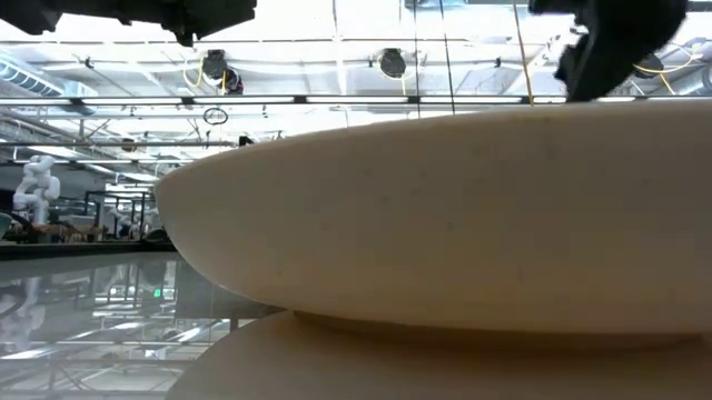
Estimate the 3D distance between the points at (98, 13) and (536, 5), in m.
0.439
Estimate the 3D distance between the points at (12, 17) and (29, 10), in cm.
3.7
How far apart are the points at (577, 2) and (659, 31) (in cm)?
8.6
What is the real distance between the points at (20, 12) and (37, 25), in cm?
2.0
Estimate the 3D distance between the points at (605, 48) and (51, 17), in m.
0.508
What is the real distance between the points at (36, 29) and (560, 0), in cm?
53.7
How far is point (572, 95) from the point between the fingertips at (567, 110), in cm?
1.8
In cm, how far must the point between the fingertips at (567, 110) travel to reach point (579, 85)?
2.3
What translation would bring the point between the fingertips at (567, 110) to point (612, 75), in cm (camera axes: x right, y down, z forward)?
1.7, -2.0, -2.5
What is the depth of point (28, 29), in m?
0.399
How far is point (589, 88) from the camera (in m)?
0.268
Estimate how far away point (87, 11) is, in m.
0.378
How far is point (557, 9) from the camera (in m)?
0.326
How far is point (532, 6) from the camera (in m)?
0.327
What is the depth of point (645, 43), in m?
0.253
